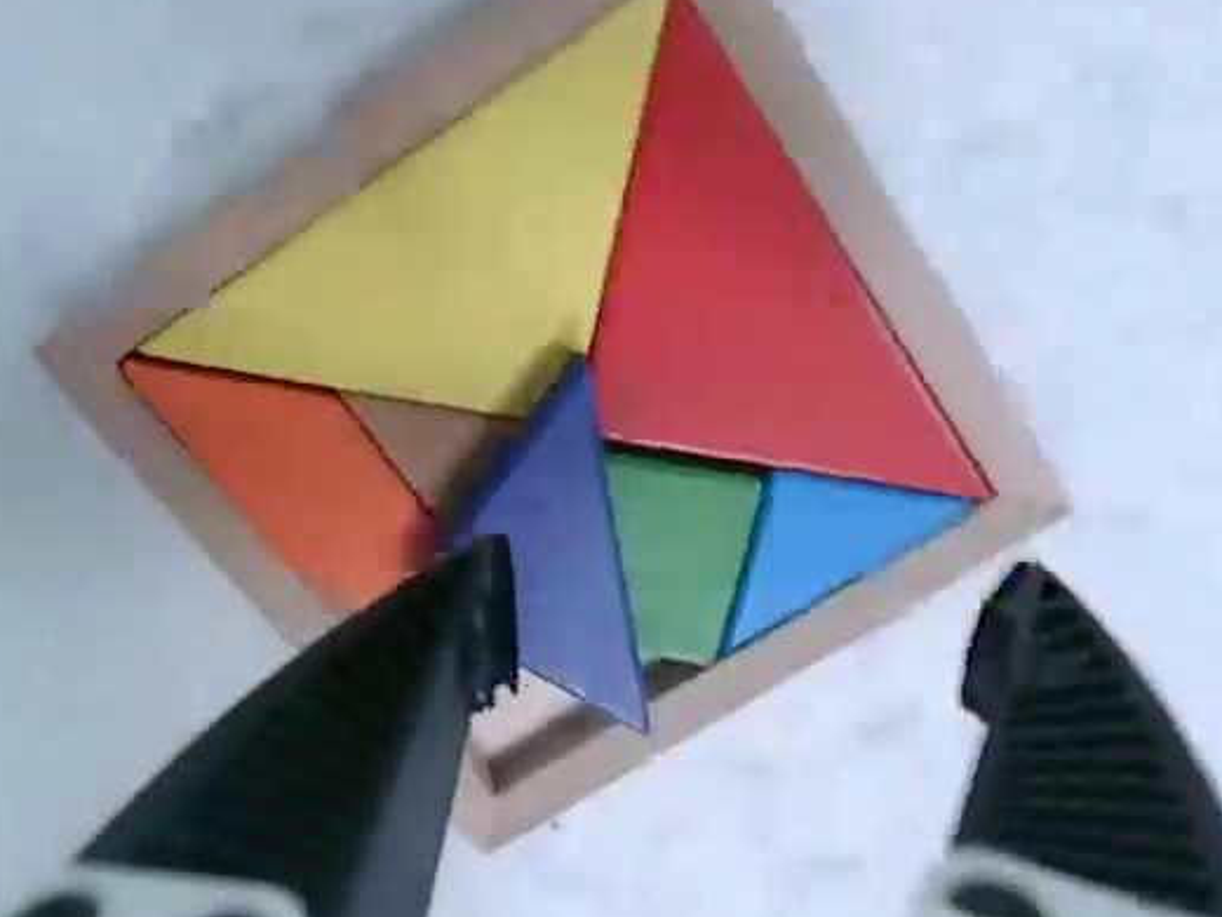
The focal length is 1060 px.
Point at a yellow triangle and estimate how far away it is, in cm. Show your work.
Location: (454, 243)
Edge pixels: (398, 160), (552, 377)
Apparent size = √((552 − 398)² + (377 − 160)²) = 266 px
Actual size ≈ 3.9 cm
Distance from the camera = focal length × actual size ÷ apparent size = 1060 × 3.9 ÷ 266 = 15.5 cm
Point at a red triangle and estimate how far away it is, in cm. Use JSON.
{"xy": [748, 304], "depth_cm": 15.8}
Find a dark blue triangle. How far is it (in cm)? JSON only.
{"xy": [569, 560], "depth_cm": 16.1}
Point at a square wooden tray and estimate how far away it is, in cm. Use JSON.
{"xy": [865, 243], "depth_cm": 15.6}
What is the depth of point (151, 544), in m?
0.18
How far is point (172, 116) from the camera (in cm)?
15.8
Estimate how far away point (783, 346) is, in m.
0.16
